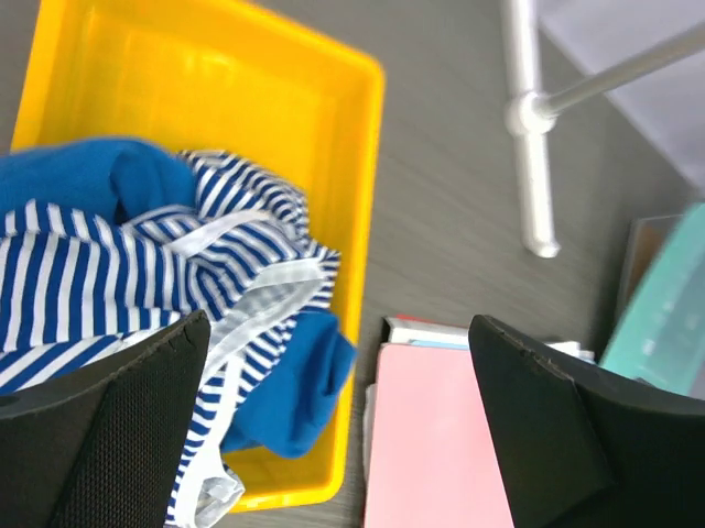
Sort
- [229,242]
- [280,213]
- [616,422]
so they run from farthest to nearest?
[280,213] → [229,242] → [616,422]

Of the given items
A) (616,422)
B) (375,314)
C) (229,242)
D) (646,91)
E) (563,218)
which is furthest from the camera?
(646,91)

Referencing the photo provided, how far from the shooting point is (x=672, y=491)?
0.062m

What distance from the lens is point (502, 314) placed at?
0.531 metres

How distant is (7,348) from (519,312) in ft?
1.674

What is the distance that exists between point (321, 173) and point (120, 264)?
230 millimetres

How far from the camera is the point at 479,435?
0.468 m

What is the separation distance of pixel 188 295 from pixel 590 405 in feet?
0.668

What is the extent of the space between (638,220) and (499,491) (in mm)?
498

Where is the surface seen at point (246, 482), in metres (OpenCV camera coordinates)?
(-0.080, 0.162, 0.321)

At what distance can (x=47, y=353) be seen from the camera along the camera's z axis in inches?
7.51

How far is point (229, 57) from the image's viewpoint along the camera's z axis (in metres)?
0.373

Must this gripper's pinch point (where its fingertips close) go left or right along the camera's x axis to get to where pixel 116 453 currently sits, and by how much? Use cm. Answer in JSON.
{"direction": "left", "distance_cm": 4.5}

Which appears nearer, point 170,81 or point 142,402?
point 142,402

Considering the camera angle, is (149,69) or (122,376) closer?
(122,376)

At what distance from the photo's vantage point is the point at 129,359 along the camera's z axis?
10.0cm

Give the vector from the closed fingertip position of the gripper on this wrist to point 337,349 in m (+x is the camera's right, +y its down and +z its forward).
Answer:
(-0.009, 0.047, 0.191)

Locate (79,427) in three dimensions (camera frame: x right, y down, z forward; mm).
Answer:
(-48, 29, 76)

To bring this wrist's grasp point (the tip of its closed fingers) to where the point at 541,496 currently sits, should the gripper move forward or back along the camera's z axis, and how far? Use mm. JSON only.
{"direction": "back", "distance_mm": 51}

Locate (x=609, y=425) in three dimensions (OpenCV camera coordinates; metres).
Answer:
(0.044, 0.027, 0.073)

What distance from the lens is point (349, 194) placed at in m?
0.378

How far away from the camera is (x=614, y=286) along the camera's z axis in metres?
0.659

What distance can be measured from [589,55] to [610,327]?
413 millimetres

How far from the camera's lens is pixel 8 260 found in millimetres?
201

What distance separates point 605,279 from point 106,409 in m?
0.710

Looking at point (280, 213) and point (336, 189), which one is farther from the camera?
point (336, 189)

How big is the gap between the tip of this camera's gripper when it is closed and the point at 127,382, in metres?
0.073
